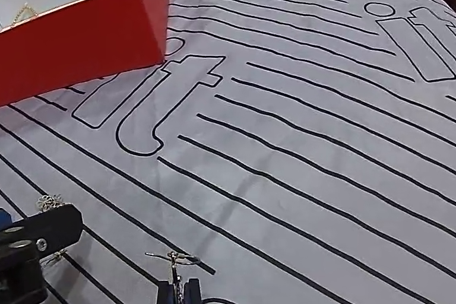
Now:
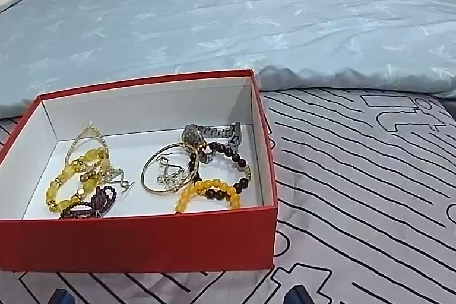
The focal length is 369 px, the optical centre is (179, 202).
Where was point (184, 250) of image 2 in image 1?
[73, 52]
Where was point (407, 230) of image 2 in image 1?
[315, 20]
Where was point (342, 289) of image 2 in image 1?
[235, 68]
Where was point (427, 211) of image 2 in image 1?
[340, 7]
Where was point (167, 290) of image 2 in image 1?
[67, 97]
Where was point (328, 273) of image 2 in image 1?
[221, 58]
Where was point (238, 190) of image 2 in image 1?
hidden
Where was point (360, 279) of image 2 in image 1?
[256, 59]
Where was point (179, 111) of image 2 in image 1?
out of view
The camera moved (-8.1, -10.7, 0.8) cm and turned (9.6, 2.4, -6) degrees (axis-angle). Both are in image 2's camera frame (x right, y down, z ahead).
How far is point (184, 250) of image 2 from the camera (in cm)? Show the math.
Match in image 1: (73, 52)
Lens distortion: too large to triangulate
Depth ≈ 24.7 cm
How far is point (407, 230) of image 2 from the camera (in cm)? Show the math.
Match in image 1: (315, 20)
Lens distortion: too large to triangulate
Depth ≈ 25.9 cm
